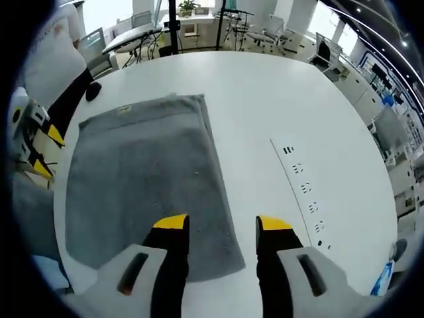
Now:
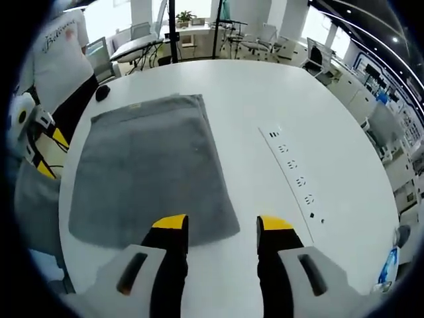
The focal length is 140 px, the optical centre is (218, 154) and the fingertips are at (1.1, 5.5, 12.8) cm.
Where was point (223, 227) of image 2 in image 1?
[226, 261]
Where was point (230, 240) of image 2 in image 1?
[233, 274]
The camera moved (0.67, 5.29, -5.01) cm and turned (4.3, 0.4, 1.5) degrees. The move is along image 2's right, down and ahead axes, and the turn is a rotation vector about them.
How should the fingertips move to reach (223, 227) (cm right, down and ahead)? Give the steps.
Match in image 1: (226, 261)
Lens distortion: too large to triangulate
Depth by eye ≈ 19.7 cm
Right of the camera ≈ 0.8 cm
Down from the camera ≈ 11.3 cm
From the fingertips = (right, down, depth) − fingertips = (0.8, 11.3, 19.7) − (1.1, 5.5, 12.8) = (-0.3, 5.8, 6.9) cm
Would closing now pinch that exact spot? no
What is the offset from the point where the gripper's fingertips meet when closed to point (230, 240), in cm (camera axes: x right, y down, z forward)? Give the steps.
Match in image 1: (233, 274)
Lens distortion: too large to triangulate
Depth by eye ≈ 18.6 cm
Right of the camera ≈ 1.9 cm
Down from the camera ≈ 13.4 cm
From the fingertips = (right, down, depth) − fingertips = (1.9, 13.4, 18.6) − (1.1, 5.5, 12.8) = (0.8, 7.9, 5.8) cm
Would closing now pinch that exact spot? no
